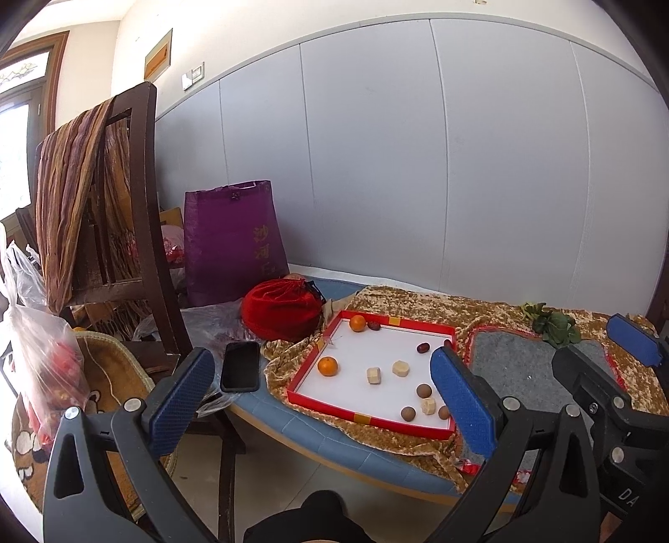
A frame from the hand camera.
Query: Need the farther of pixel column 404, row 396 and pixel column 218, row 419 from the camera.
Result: pixel column 218, row 419
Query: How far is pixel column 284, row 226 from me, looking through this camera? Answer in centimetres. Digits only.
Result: 85.2
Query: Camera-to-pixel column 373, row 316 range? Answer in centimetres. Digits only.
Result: 55.6
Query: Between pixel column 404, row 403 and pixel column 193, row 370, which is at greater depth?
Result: pixel column 404, row 403
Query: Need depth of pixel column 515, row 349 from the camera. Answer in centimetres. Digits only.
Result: 41.3
